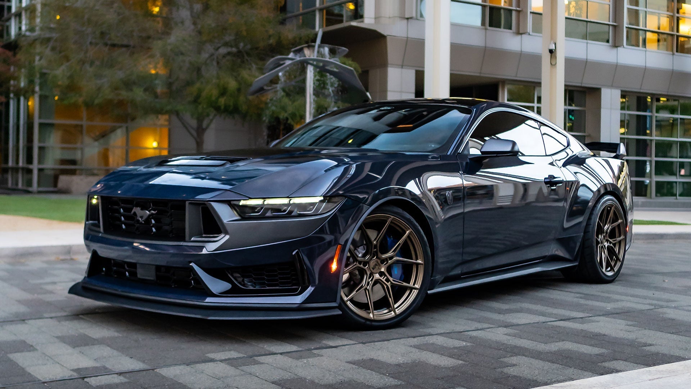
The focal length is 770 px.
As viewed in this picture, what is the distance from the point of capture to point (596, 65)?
26672mm

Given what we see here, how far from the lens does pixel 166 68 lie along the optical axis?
19.6 meters

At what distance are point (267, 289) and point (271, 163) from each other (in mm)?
744

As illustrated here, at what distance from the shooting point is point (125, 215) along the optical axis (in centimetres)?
447

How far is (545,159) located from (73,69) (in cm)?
1613

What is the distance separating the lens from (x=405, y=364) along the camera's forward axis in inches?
149

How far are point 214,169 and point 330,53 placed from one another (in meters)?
14.7

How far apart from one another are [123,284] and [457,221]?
6.86 feet

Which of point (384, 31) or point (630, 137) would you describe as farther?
point (630, 137)

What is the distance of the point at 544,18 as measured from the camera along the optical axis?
20859 mm

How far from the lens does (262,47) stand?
2061 cm

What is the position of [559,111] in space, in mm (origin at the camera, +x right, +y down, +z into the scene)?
(5737, -2230, 20641)

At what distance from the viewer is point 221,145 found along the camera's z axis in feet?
95.7

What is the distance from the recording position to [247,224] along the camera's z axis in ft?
13.3

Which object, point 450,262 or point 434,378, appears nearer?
point 434,378

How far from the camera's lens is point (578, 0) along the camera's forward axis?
26406 mm

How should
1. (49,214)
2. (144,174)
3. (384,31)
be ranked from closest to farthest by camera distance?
(144,174) → (49,214) → (384,31)

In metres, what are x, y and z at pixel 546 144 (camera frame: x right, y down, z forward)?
(1.63, -0.41, 6.25)

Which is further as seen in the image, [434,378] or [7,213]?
[7,213]

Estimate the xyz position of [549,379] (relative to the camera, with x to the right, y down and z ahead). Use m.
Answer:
(0.94, 0.85, 3.56)

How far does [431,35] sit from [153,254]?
13209 mm

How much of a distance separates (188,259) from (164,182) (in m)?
0.52

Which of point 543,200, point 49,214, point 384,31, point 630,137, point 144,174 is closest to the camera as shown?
point 144,174
